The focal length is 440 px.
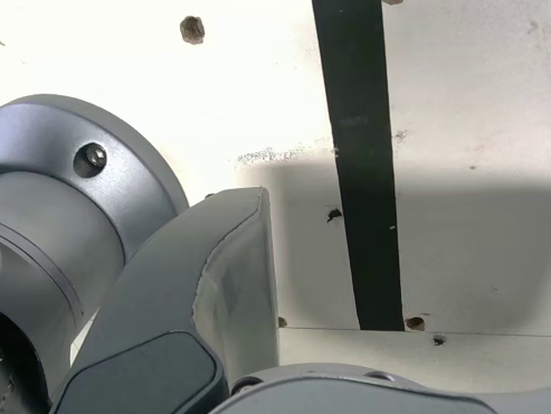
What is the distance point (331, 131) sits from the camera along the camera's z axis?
15.5 centimetres

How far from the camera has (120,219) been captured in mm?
169

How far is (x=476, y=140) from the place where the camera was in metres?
0.146

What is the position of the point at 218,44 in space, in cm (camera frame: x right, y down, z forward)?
(-1.9, -5.4, 14.7)

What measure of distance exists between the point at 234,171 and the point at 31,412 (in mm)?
106

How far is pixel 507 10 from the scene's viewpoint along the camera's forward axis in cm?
12.6

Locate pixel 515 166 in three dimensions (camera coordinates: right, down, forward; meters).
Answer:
(0.080, -0.014, 0.148)

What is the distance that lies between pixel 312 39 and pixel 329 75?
0.012 m

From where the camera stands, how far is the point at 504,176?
150 millimetres

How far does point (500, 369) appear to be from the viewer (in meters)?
0.198

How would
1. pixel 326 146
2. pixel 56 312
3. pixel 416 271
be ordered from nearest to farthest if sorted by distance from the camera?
pixel 56 312 → pixel 326 146 → pixel 416 271

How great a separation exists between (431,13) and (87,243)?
13.5 centimetres

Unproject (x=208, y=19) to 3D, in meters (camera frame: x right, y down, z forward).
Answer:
(-0.022, -0.061, 0.144)

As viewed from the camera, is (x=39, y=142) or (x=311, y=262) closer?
(x=39, y=142)

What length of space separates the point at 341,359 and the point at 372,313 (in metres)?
0.037

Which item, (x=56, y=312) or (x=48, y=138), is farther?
(x=48, y=138)

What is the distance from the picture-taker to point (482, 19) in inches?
5.04

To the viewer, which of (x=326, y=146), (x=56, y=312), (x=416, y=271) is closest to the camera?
(x=56, y=312)

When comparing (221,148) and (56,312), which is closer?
(56,312)

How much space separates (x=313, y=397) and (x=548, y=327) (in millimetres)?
165

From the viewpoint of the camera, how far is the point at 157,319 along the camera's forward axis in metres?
0.076

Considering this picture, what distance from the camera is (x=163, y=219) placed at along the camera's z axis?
176 millimetres

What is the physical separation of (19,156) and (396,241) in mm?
148
